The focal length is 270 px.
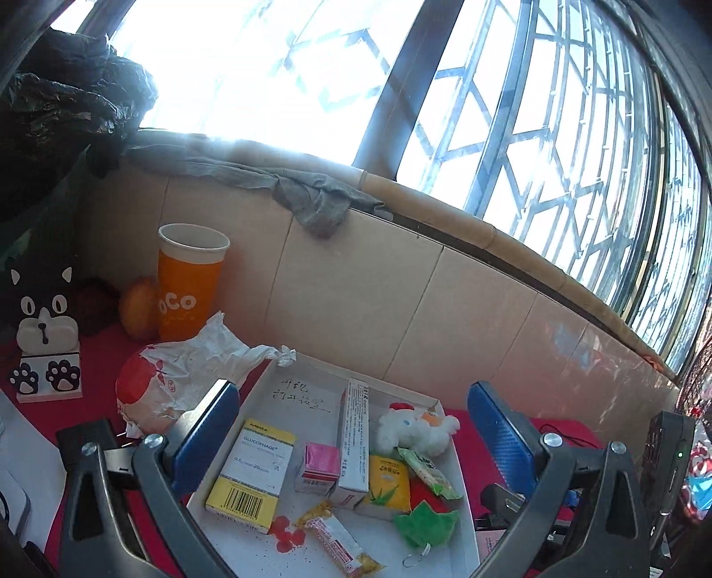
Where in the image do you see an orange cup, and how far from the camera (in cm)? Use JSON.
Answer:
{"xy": [189, 284], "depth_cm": 25.6}

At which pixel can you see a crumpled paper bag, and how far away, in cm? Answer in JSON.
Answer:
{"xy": [178, 378], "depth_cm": 19.2}

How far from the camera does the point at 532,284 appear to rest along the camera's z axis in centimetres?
42.0

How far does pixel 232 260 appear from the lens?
0.340 m

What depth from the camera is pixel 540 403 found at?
47.4cm

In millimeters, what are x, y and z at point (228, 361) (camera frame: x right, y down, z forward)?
(-99, 48, 198)

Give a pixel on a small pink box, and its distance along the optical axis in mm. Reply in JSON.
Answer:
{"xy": [318, 467], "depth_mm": 206}

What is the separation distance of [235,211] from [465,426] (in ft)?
1.589

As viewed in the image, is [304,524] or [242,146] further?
[242,146]

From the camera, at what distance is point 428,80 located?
1.176ft

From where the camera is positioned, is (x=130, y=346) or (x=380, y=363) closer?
(x=130, y=346)

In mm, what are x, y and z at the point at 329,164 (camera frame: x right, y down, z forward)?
(-32, -182, 332)

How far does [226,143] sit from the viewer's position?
0.992ft

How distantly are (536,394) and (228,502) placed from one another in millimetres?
576

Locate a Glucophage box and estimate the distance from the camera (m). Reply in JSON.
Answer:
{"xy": [256, 471], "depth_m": 0.202}

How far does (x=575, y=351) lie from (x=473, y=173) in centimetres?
43.4

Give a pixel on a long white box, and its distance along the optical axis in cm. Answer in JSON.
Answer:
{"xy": [353, 440], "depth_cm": 25.7}

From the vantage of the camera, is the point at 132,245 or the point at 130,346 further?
the point at 132,245

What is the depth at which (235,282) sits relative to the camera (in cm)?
35.1

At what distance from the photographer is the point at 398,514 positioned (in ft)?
0.666

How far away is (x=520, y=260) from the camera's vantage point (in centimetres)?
39.9

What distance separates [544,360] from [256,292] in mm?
525
